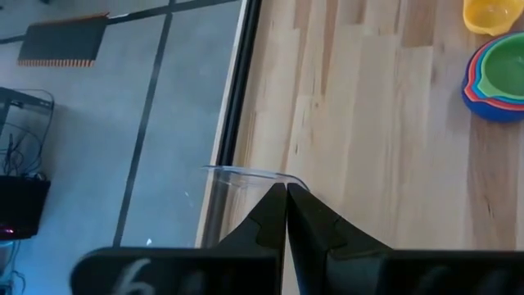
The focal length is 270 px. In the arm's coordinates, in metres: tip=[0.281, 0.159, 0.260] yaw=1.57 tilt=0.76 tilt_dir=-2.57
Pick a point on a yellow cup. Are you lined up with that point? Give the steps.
Yellow cup: at (492, 15)
Spot straight below the gripper: (370, 213)
Offset right in the image: about 0.163 m
Offset up in the image: about 0.225 m
Image right, in the arm's axes = (cos(yaw), sin(yaw)) = (cos(1.57), sin(1.57)) = (0.001, 1.000)
Image up, in the arm's axes = (-sin(yaw), cos(yaw)) = (-1.000, 0.001)
Move = offset right * image right + offset up * image up = 0.163 * (0.001, 1.000) + 0.225 * (-1.000, 0.001) = (-0.225, 0.163) m
Goal = tip + move = (0.281, 0.159) + (-0.225, 0.163) = (0.056, 0.322) m
Length of the move = sqrt((-0.225)^2 + 0.163^2) = 0.278 m
Lined up (within 0.02 m)? 0.278 >= 0.02, so no
